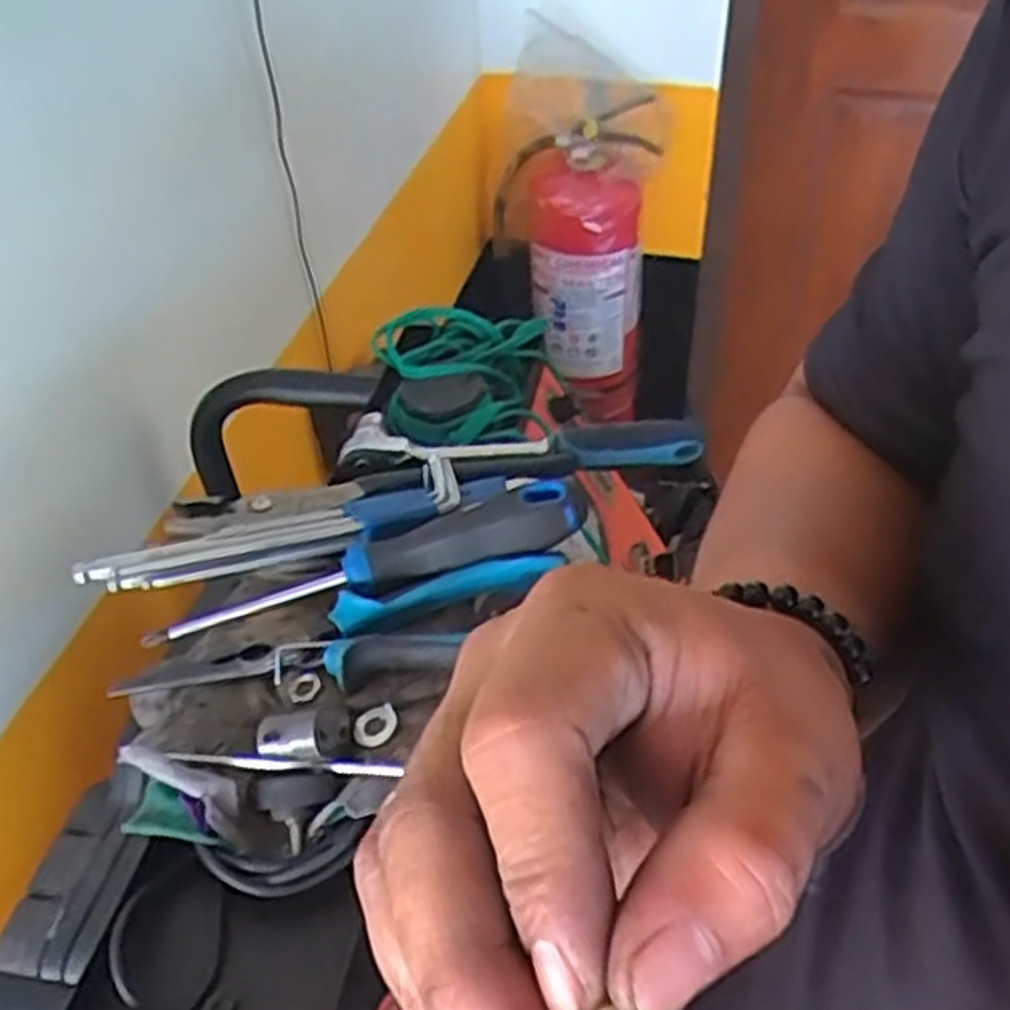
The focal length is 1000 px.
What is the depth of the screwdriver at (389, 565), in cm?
44.9
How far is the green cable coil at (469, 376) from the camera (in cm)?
57.9
